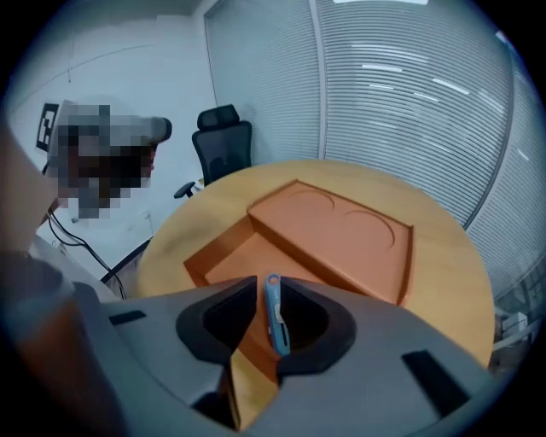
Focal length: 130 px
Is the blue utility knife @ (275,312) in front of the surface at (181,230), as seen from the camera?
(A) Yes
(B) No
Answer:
A
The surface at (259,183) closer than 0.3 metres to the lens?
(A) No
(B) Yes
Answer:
A
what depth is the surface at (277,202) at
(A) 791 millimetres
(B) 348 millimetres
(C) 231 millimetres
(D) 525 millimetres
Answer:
C
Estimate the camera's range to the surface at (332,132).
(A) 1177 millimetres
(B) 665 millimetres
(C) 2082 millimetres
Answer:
B
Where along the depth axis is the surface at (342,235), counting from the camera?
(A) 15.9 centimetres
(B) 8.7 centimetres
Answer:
A
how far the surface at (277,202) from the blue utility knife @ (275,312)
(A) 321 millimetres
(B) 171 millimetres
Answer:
B
